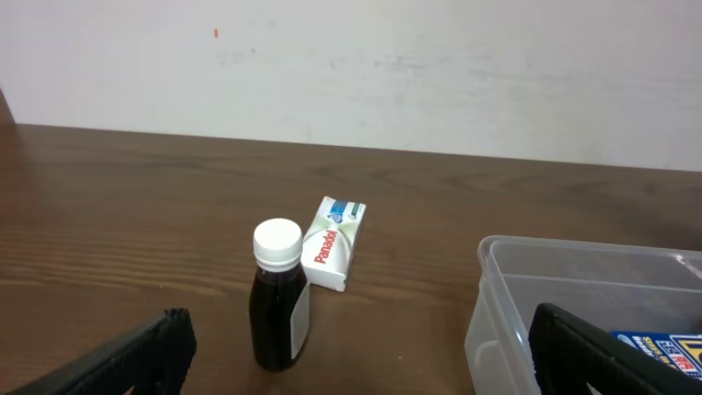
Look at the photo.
side shift to align with the container at pixel <505, 329> - right 3 inches
the white Panadol box at pixel <335, 244> distance from lens - 14 inches
the white cap at pixel <278, 243> sideways distance from gripper - left 2 inches
remaining TCP advance to the white cap at pixel <278, 243> - 4 inches
